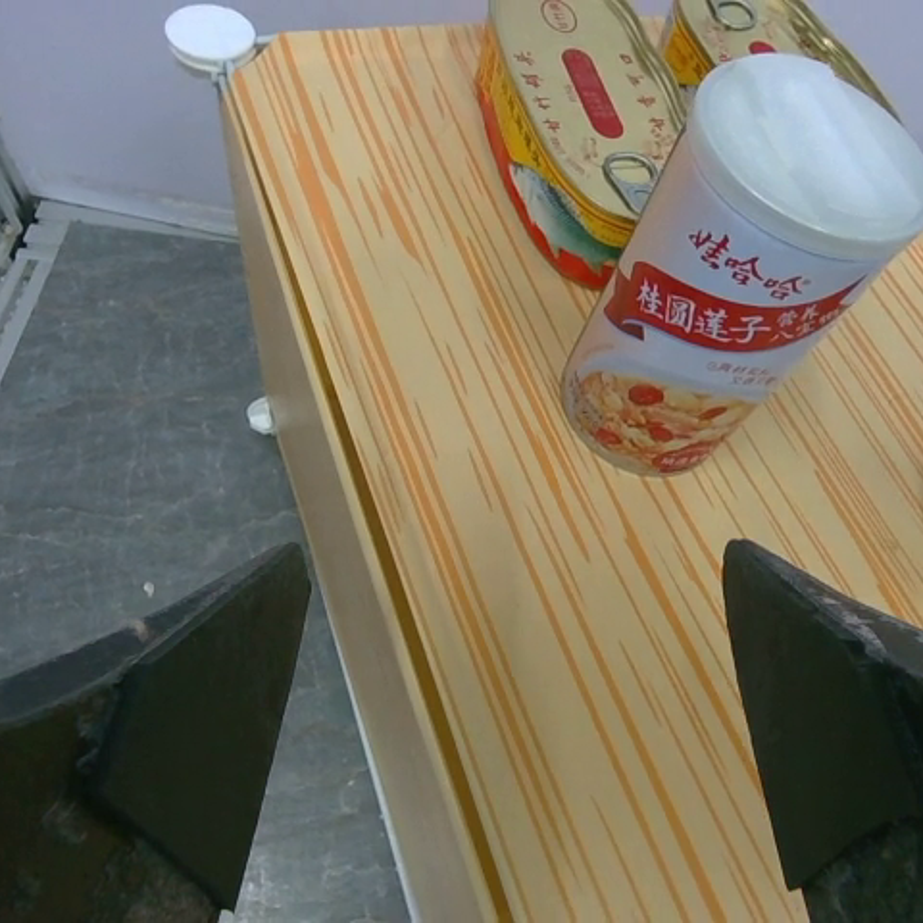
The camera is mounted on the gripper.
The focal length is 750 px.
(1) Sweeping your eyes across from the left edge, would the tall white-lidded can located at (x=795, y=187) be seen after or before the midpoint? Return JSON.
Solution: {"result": "after"}
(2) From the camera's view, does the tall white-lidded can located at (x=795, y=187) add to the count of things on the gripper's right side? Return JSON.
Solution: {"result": "yes"}
